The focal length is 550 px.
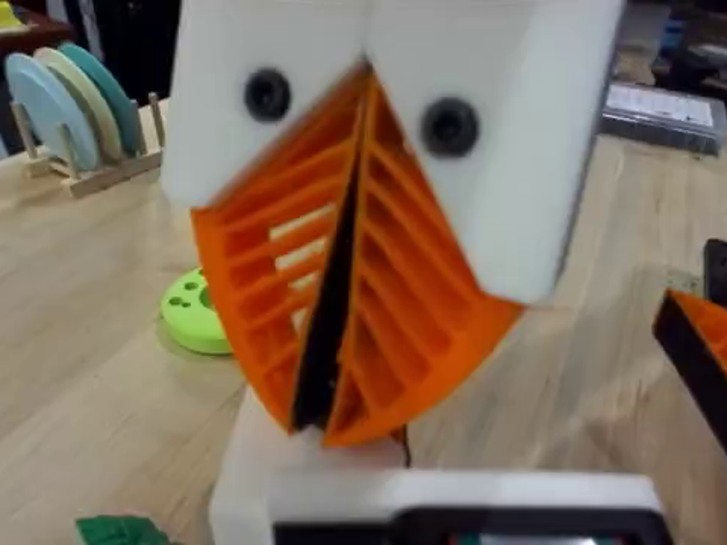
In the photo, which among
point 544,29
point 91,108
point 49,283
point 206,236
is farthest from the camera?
point 91,108

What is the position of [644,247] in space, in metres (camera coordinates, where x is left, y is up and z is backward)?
(-0.283, 0.025, -0.537)

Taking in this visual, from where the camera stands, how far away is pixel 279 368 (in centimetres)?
15.1

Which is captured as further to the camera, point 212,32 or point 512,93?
point 212,32

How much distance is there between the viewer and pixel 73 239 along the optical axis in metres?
0.498

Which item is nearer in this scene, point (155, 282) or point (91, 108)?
point (155, 282)

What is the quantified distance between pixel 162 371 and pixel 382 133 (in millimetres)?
303

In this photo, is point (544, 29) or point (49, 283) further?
point (49, 283)

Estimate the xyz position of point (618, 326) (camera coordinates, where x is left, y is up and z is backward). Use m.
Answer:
(-0.209, -0.044, -0.436)

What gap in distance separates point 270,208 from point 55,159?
0.546 m

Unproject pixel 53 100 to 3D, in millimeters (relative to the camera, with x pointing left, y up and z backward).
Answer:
(277, 154, -519)

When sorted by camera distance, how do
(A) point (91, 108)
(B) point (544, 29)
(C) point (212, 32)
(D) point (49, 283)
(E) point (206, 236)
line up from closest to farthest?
(B) point (544, 29)
(C) point (212, 32)
(E) point (206, 236)
(D) point (49, 283)
(A) point (91, 108)

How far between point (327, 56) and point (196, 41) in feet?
0.102

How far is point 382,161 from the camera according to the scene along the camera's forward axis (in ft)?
0.415

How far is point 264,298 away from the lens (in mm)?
150

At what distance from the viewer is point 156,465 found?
0.320 metres

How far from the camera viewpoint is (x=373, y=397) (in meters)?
0.138

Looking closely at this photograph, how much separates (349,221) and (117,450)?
0.863 feet

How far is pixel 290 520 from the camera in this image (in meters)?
0.102

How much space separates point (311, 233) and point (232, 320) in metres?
0.035

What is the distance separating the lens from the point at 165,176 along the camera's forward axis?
14.5cm

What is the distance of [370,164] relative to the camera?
12.8 cm

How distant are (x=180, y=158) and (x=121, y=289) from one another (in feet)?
1.113
